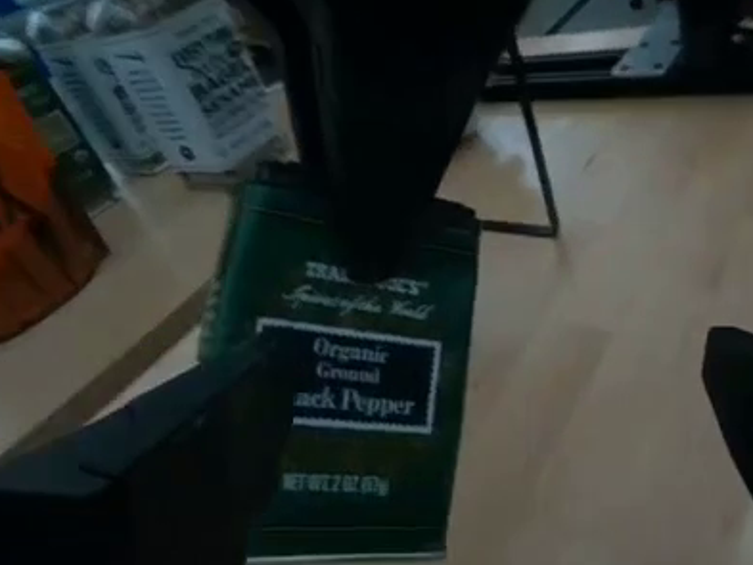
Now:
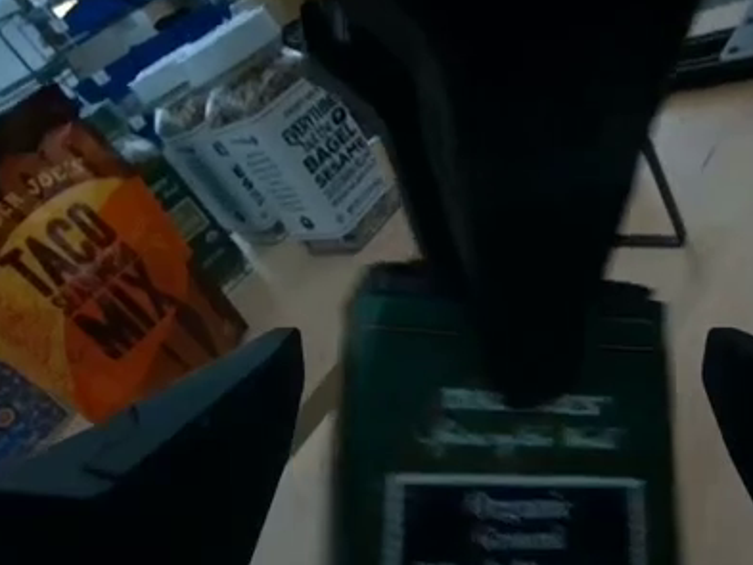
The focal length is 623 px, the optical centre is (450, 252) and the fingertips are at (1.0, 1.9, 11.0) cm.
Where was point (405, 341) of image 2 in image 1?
[280, 223]
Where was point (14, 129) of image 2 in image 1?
out of view
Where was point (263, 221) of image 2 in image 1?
[140, 150]
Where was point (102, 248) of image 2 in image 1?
out of view
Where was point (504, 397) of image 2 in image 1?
[349, 272]
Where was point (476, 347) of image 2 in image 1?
[334, 232]
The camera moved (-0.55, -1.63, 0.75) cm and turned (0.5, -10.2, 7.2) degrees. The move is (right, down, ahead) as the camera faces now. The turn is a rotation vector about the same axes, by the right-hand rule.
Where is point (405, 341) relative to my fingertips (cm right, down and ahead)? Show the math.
Same point in image 1: (280, 223)
Lens distortion: small
Corrected for the turn = (280, 223) rotated by (-0.5, 10.2, -7.2) degrees = (393, 243)
Disparity in y = 243 - 341 = -98 px
Pixels from centre = 243 - 252 = -9 px
Depth = (focal length * move down - pixels from centre * move ahead) / disparity = (623 * (-1.63) - (-9) * 0.75) / (-98) = (-1015.49 - (-6.75)) / (-98) = -1008.74 / (-98) = 10.3 cm
Right of the camera = (x - centre x) * depth / focal length = (405 - 450) * 10.3 / 623 = -0.7 cm
Down from the camera = (y - centre y) * depth / focal length = (341 - 252) * 10.3 / 623 = 1.5 cm
Offset = (right, down, depth) - fingertips = (-0.7, 1.5, 10.3) - (1.0, 1.9, 11.0) = (-1.7, -0.4, -0.7) cm
Between the fingers? yes
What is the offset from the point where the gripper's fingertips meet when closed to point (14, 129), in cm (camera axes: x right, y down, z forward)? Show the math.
Same point in image 1: out of view, so can't triangulate
Estimated depth ~ 21.7 cm
Right of the camera ~ -15.4 cm
Down from the camera ~ -4.4 cm
Offset = (right, down, depth) - fingertips = (-15.4, -4.4, 21.7) - (1.0, 1.9, 11.0) = (-16.4, -6.3, 10.7) cm
Between the fingers? no
